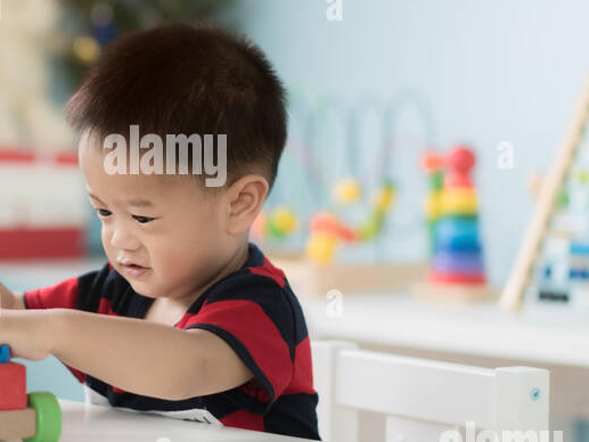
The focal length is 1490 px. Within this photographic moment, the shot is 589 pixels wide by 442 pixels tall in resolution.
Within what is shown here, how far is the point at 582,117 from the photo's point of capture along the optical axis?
2574 mm

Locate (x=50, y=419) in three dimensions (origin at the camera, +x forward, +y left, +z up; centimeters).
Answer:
(105, 17, -14)

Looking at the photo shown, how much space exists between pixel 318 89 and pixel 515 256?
24.7 inches

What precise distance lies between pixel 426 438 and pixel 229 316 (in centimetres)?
37

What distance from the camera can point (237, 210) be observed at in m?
1.32

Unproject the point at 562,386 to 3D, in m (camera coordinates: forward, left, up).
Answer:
(2.71, -0.48, -0.30)

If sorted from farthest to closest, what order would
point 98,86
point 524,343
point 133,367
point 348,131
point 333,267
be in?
point 348,131
point 333,267
point 524,343
point 98,86
point 133,367

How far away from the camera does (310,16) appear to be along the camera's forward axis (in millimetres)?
3358

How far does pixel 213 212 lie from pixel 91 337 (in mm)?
251

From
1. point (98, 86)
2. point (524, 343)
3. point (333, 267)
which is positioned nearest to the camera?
point (98, 86)

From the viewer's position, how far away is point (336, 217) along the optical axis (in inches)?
126

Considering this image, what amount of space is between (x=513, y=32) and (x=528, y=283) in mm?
654

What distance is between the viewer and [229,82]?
4.28 feet

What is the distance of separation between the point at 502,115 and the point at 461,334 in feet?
2.52

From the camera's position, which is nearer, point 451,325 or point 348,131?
point 451,325

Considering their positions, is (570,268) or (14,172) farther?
(14,172)

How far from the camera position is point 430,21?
3.12 metres

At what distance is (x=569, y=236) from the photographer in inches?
101

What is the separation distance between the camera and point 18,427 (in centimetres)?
104

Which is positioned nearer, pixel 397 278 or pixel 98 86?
pixel 98 86

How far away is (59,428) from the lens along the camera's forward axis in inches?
41.2

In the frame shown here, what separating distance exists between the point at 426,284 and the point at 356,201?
1.20ft

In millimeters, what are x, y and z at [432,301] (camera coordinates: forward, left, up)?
(2683, -244, -143)
